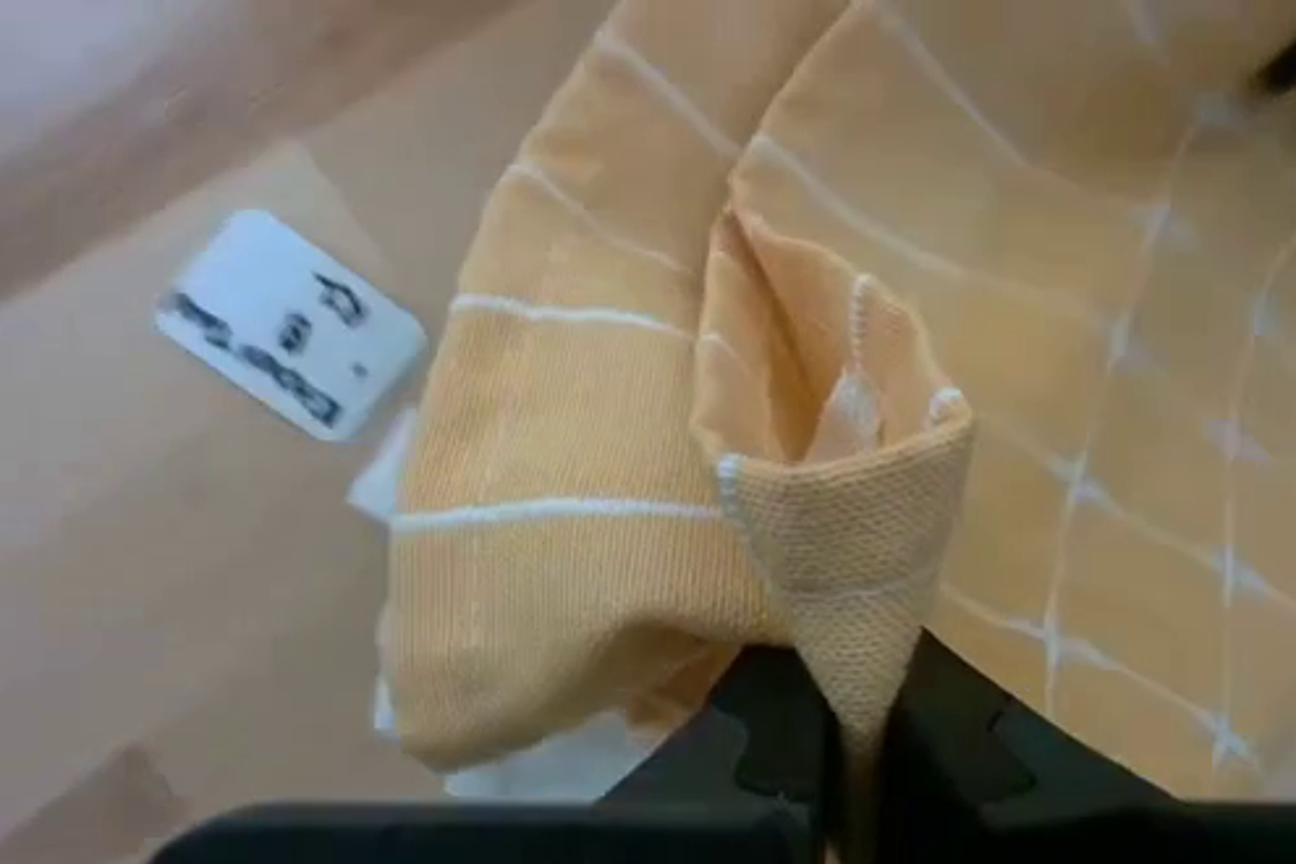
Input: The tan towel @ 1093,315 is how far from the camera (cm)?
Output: around 20.6 centimetres
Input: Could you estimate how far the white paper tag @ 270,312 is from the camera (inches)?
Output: around 7.5 inches
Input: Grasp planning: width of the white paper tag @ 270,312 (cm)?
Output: around 3.5 centimetres
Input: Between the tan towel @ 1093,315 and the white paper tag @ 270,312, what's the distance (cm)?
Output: around 19.3 centimetres
